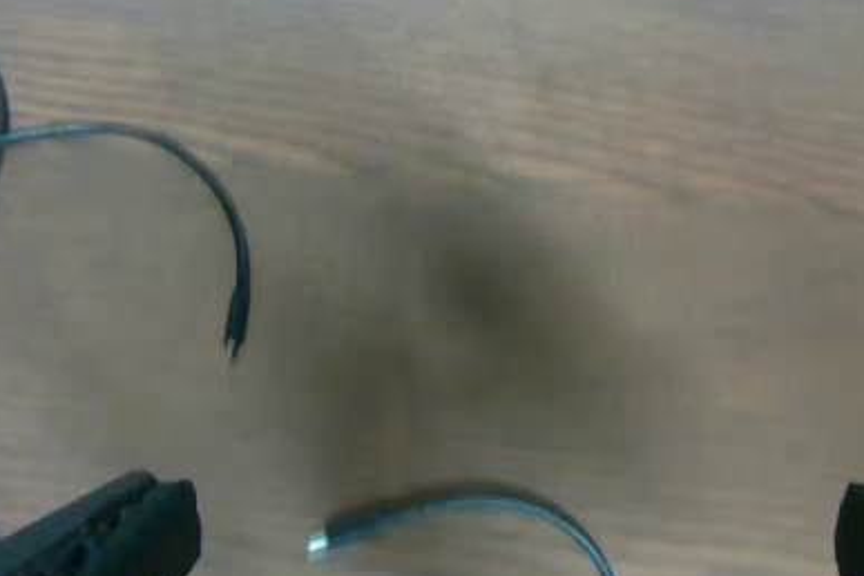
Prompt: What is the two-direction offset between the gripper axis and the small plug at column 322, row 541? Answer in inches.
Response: 3 inches left and 6 inches down

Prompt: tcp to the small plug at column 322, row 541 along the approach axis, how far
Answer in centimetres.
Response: around 13 centimetres

